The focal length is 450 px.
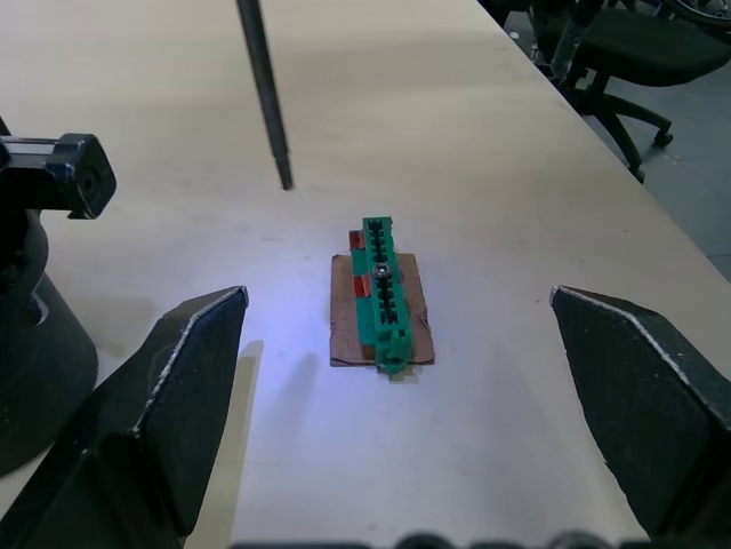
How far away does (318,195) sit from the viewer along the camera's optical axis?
0.531 ft

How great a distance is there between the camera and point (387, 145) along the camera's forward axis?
18.7 cm

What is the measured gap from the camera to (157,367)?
6.7 cm

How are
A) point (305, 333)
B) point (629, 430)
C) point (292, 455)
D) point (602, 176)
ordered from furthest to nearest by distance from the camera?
point (602, 176) > point (305, 333) > point (292, 455) > point (629, 430)

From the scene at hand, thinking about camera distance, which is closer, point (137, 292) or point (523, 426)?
point (523, 426)

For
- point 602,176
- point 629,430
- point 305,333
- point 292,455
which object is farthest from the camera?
point 602,176

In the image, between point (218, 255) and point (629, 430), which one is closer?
point (629, 430)

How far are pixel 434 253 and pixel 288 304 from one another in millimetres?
48

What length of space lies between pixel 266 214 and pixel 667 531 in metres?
0.131

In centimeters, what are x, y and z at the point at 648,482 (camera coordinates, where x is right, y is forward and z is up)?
(4.3, 6.7, -3.2)

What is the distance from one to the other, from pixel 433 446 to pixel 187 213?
0.110 meters

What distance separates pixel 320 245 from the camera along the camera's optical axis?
143 millimetres

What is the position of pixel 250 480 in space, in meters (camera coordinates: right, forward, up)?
(-0.023, 0.092, -0.043)

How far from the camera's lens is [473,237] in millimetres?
146

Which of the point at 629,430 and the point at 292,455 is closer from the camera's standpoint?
the point at 629,430

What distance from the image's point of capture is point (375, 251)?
4.99 inches

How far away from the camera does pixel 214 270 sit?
0.134m

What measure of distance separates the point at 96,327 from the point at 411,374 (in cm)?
8.4

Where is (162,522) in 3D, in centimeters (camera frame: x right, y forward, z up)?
(-3.1, 6.9, -3.9)

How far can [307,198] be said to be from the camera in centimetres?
16.0

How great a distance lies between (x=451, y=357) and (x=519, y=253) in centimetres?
4.7

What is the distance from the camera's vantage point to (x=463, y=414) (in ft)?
0.339

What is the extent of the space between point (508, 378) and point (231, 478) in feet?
0.222
